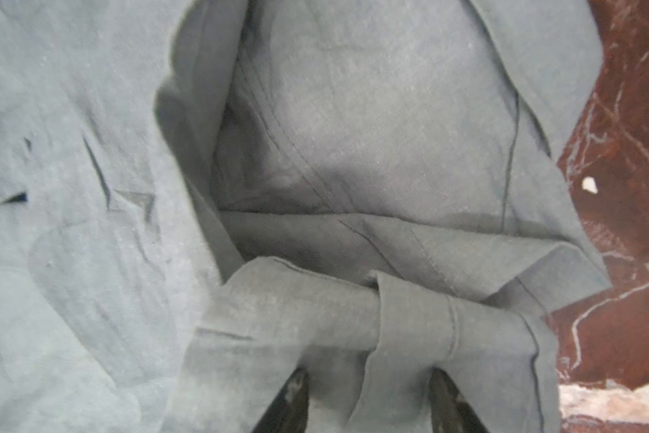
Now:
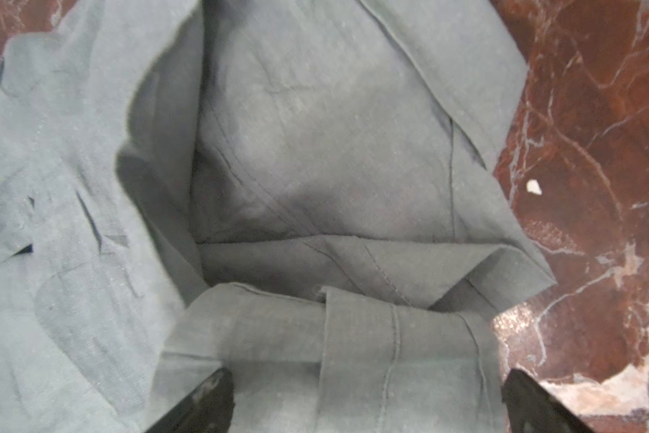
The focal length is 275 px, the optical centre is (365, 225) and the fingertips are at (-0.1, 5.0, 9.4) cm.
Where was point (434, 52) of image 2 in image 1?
[510, 24]
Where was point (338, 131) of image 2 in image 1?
[391, 101]
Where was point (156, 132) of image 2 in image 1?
[197, 74]
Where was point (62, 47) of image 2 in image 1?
out of view
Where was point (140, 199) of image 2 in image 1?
[175, 149]
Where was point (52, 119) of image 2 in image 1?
[59, 51]
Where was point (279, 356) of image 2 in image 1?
[327, 341]
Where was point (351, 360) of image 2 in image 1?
[406, 352]
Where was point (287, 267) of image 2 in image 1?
[318, 244]
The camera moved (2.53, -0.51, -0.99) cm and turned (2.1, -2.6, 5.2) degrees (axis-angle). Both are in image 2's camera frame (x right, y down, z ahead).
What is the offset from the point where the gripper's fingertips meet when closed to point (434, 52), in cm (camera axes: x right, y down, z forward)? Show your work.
Match in image 1: (510, 24)
Lens distortion: small
With the camera's turn undone = (510, 24) rotated by (-2.1, 2.6, -5.2) degrees = (504, 22)
Shift in x = 504 - 434 = 70 px
Pixels from centre = 504 - 365 = 139 px
Depth = (focal length * move right - pixels from centre * move ahead) / shift = (275 * 2.53 - 139 * (-0.99)) / 70 = (695.75 - (-137.61)) / 70 = 833.36 / 70 = 11.9 cm
Right of the camera: about 3.0 cm
Down from the camera: about -7.0 cm
Offset = (right, down, depth) - fingertips = (3.0, -7.0, 11.9) - (-0.1, 5.0, 9.4) = (3.1, -12.0, 2.5) cm
If I closed now, would that point be between the fingertips? no
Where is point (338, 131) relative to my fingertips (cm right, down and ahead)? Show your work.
Match in image 1: (391, 101)
Lens distortion: small
With the camera's turn undone = (391, 101) rotated by (-2.1, 2.6, -5.2) degrees = (392, 110)
Shift in x = 392 - 338 = 54 px
Pixels from centre = 392 - 365 = 27 px
Depth = (focal length * move right - pixels from centre * move ahead) / shift = (275 * 2.53 - 27 * (-0.99)) / 54 = (695.75 - (-26.73)) / 54 = 722.48 / 54 = 13.4 cm
Right of the camera: about -1.3 cm
Down from the camera: about -4.3 cm
Offset = (right, down, depth) - fingertips = (-1.3, -4.3, 13.4) - (-0.1, 5.0, 9.4) = (-1.2, -9.3, 4.0) cm
If I closed now, would that point be between the fingertips? no
